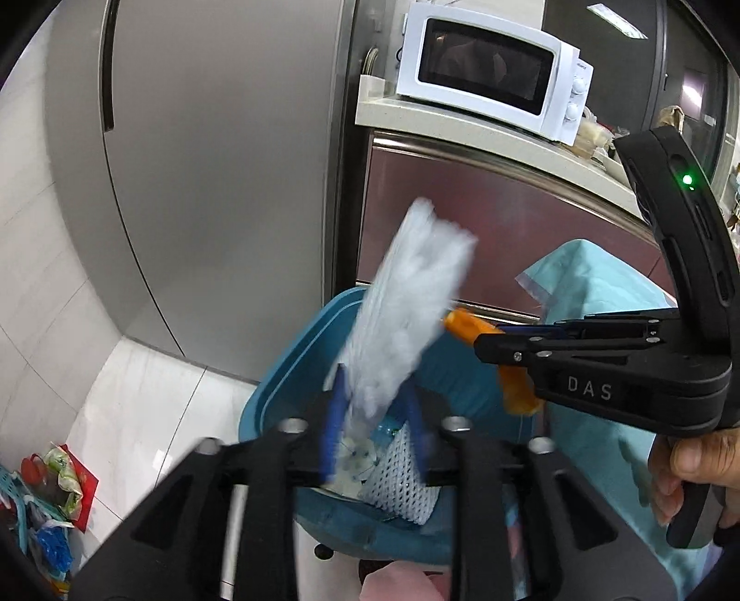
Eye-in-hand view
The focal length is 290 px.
1. how far away is pixel column 162, row 130 from pixel column 419, row 410
Give it in cm. No need to be exact. Just the number.
52
2. which is nearer, pixel column 300, row 320 or pixel column 588, row 346
pixel column 588, row 346
3. Ranking pixel column 162, row 130 and pixel column 305, row 435 by distance from the camera, which comes out farther?
pixel column 162, row 130
4. For this image, determine the depth of pixel column 419, row 410. Give it in cm. No need to be exact. Just the number.
9
5. Is pixel column 280, row 371 set back farther from the camera than pixel column 507, row 308?
No.
6. Checking: how far is pixel column 507, row 308 from pixel column 305, row 435, in cm? No need to be exact. Just the number.
60
